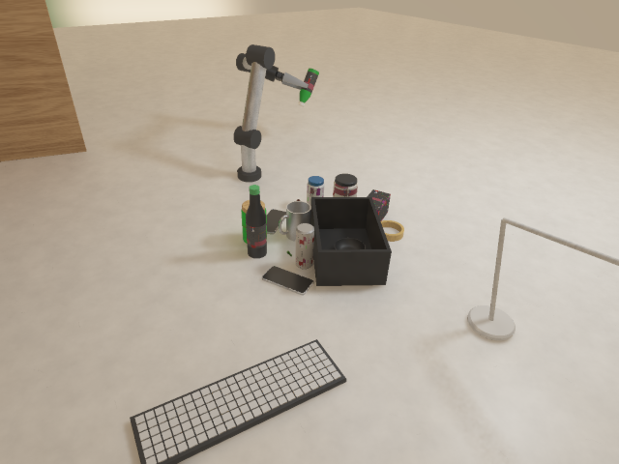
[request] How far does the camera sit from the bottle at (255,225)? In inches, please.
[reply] about 49.2 in
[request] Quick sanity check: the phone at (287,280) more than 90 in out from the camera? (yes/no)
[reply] no
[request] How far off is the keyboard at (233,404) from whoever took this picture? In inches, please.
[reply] about 34.7 in
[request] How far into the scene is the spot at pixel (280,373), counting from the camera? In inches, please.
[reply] about 37.5 in
